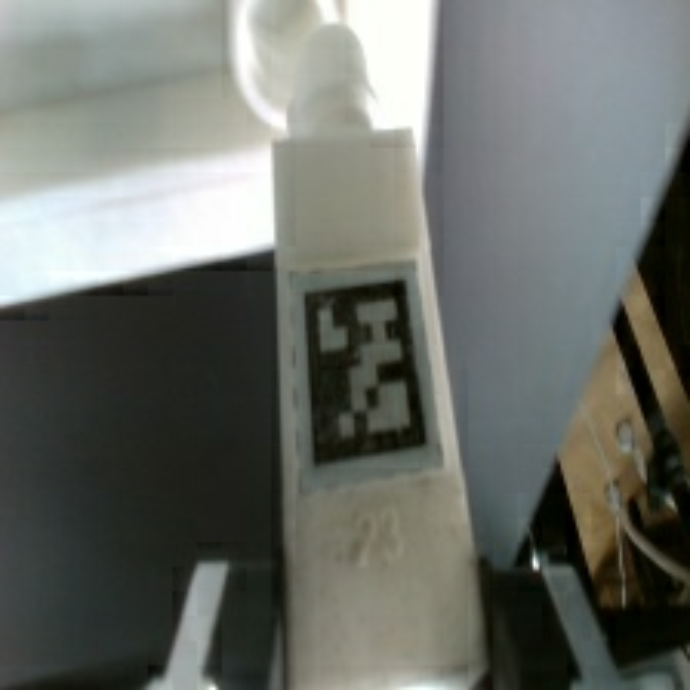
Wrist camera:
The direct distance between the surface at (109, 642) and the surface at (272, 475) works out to 7 inches.
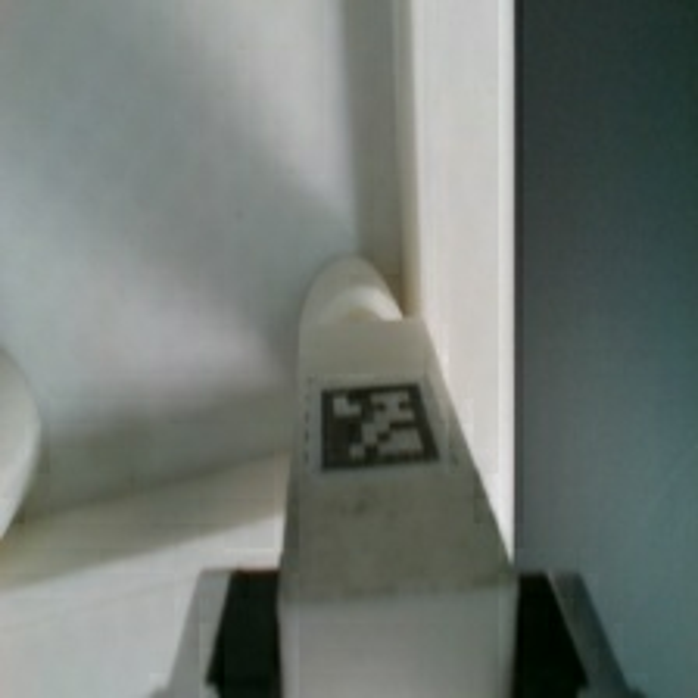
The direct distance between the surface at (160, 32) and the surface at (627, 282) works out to 6 inches.
